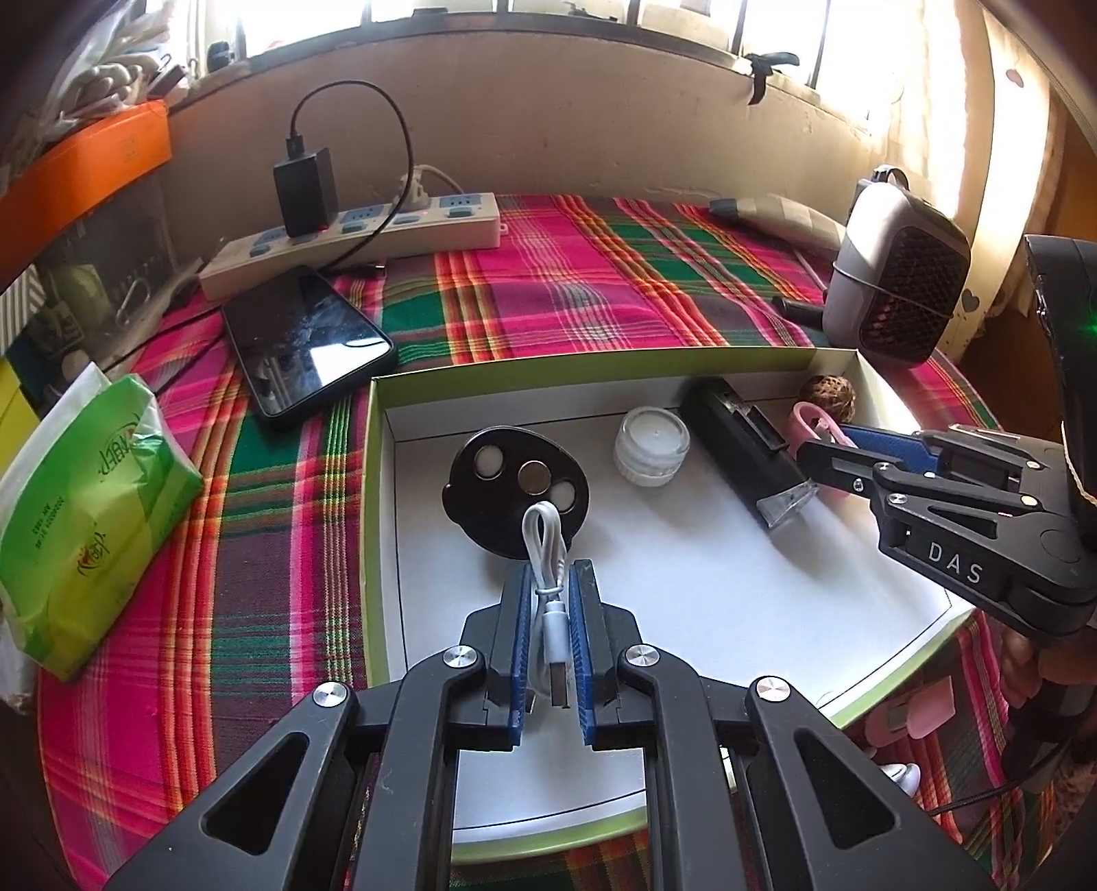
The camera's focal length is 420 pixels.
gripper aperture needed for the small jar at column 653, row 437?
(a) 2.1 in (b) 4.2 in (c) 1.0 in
c
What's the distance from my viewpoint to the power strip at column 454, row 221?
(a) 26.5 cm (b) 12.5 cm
a
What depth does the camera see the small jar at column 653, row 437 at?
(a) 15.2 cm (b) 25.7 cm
a
